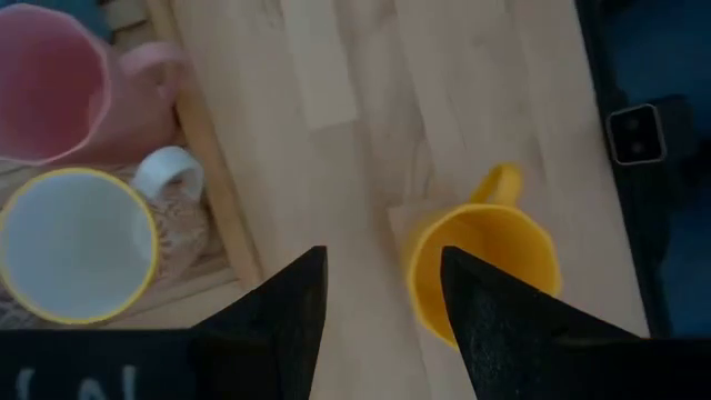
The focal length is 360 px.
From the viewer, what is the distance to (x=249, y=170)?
0.301 meters

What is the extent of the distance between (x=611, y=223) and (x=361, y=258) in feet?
0.714

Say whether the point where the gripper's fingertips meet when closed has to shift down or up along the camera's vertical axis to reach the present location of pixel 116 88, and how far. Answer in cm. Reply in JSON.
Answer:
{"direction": "up", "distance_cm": 8.4}

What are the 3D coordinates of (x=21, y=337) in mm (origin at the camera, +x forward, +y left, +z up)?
(35, 33, -13)

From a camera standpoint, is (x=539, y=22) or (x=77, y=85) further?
(x=539, y=22)

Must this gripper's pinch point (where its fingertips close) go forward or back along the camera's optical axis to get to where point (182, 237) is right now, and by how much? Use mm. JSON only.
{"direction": "forward", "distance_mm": 116}

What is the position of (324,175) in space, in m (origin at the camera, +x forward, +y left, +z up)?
(0.303, 0.028, 0.024)

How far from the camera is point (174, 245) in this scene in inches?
8.39

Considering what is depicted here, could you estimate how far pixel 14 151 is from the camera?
203 millimetres

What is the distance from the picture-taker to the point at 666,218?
301 millimetres

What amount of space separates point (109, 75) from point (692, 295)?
469 mm

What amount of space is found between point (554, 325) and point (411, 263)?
14.7 centimetres

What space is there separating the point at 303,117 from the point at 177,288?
0.588 feet

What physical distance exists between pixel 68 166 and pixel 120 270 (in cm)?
7.2

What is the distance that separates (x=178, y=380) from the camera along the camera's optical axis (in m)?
0.035

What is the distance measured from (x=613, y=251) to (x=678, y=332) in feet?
0.302

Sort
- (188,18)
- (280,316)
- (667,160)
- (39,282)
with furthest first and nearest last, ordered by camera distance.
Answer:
(188,18) > (667,160) > (39,282) > (280,316)

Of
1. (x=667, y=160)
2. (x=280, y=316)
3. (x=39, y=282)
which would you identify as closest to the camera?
(x=280, y=316)

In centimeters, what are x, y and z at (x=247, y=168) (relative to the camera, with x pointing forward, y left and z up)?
(30.1, 9.3, 3.0)

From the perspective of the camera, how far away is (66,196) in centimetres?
19.4

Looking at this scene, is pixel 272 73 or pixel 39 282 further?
pixel 272 73

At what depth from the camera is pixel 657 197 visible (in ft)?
0.966

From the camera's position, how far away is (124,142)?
0.229m

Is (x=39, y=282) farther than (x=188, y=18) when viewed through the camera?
No

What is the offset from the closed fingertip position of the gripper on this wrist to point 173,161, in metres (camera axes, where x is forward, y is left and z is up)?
(0.094, 0.115, 0.043)

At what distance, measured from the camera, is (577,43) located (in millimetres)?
304

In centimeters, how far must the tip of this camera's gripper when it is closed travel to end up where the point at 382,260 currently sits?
19.8
